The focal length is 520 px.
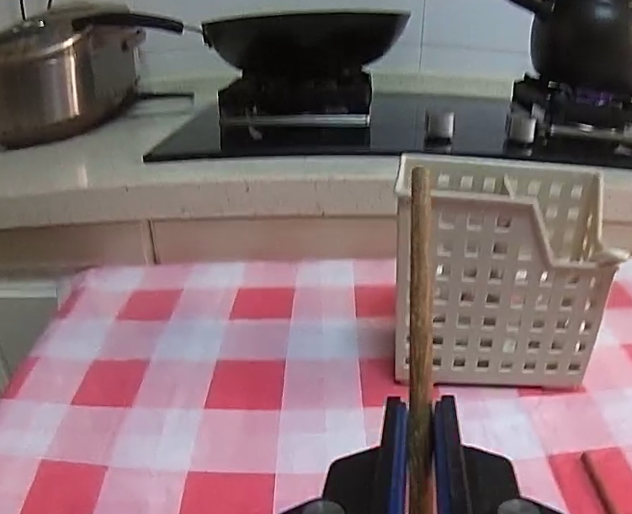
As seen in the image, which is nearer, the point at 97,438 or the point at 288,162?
the point at 97,438

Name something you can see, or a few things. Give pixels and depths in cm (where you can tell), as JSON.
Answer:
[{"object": "brown wooden chopstick", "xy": [421, 281]}, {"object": "steel pressure cooker", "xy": [52, 82], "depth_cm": 69.7}, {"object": "white perforated basket", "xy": [507, 314], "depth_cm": 32.1}, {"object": "white counter", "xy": [2, 188], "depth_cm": 55.2}, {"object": "black wok", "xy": [305, 40], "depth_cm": 63.6}, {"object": "black clay pot", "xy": [592, 36], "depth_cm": 63.1}]

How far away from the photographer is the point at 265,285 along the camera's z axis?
508 millimetres

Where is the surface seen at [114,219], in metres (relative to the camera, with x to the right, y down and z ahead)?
(-0.218, -0.041, 0.528)

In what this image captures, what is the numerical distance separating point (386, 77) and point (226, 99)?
0.439 metres

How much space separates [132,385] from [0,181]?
394mm

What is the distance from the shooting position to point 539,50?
2.314 feet

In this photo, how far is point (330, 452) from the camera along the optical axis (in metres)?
0.310

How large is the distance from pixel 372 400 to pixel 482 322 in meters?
0.094

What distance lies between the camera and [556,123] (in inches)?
26.62

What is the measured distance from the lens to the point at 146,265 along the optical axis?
56.0 cm

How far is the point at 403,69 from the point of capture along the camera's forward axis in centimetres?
101.3

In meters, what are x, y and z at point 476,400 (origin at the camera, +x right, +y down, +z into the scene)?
(0.111, 0.101, 0.342)

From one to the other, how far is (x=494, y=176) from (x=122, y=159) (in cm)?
44.6

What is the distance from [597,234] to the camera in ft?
1.089

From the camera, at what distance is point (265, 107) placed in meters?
0.701

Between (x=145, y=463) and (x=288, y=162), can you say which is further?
(x=288, y=162)

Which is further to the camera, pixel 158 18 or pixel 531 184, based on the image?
pixel 158 18
